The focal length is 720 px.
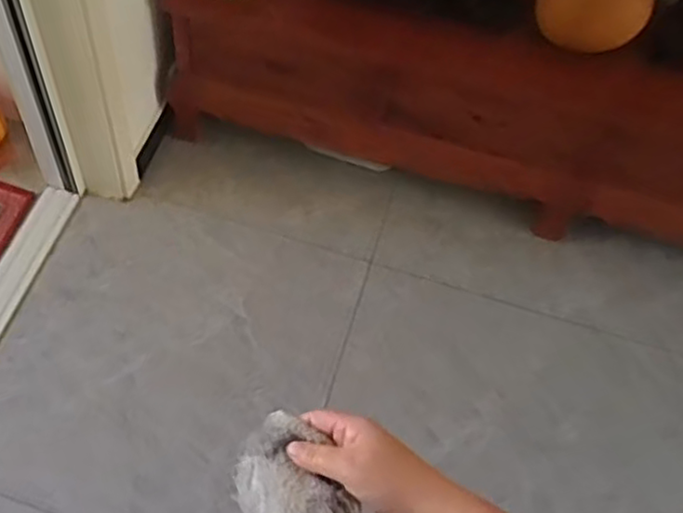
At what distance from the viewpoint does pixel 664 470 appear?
4.993 feet

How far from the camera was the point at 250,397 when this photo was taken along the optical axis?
151.7cm

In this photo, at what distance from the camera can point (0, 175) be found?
173.8 cm

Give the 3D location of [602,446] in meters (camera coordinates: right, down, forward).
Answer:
(0.531, 0.400, 1.548)

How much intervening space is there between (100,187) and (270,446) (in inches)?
53.00

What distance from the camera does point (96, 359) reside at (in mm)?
1563

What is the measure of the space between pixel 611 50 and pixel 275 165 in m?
0.803

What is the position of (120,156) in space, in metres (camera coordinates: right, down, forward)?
(-0.534, -0.234, 1.674)

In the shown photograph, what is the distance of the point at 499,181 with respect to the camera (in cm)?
175.7

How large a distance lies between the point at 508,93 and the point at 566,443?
752 mm

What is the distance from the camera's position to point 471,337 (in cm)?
165.4

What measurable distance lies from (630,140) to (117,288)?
1.188 meters

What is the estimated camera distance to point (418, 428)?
5.060ft

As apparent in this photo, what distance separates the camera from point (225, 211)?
6.115 ft

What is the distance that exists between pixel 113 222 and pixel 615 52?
1.187m

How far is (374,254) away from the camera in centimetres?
177.4

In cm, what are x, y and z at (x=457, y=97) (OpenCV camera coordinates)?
(24.5, -34.7, 165.7)

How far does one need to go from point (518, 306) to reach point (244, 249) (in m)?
0.662
